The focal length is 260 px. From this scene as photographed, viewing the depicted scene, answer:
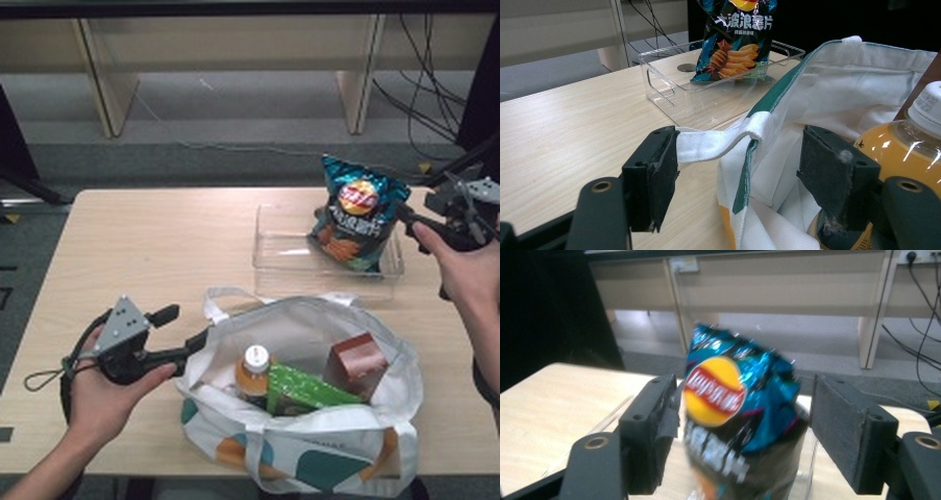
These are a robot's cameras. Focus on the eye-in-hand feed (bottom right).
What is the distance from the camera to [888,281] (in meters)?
1.235

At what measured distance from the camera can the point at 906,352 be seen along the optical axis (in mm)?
1647

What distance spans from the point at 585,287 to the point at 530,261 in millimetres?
252

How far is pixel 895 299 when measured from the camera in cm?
127.3

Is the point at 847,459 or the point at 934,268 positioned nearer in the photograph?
the point at 847,459

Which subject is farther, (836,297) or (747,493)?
(836,297)

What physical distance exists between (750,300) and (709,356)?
4.644 feet

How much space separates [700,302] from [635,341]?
833mm

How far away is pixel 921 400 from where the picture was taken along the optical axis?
128.3 centimetres

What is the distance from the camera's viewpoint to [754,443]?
187mm

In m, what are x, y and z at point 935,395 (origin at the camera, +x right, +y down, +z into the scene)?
(1.084, 0.103, 1.297)

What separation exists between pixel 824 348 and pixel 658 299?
1191mm

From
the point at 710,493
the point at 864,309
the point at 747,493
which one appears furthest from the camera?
the point at 864,309

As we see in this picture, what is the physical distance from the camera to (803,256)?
1323 millimetres

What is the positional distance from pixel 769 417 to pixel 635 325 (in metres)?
2.552

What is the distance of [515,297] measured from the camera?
1220 mm

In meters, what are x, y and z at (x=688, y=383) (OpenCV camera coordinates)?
(-0.029, 0.007, 0.230)

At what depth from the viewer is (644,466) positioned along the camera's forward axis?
0.241 feet

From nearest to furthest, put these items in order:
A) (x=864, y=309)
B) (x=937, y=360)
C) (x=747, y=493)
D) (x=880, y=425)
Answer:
(x=880, y=425), (x=747, y=493), (x=864, y=309), (x=937, y=360)

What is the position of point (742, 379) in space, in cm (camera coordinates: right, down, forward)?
(1.7, 0.4, 20.1)

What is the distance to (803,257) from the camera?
132.8 centimetres

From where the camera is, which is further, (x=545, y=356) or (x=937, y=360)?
(x=937, y=360)

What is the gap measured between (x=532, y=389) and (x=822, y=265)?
1.336m
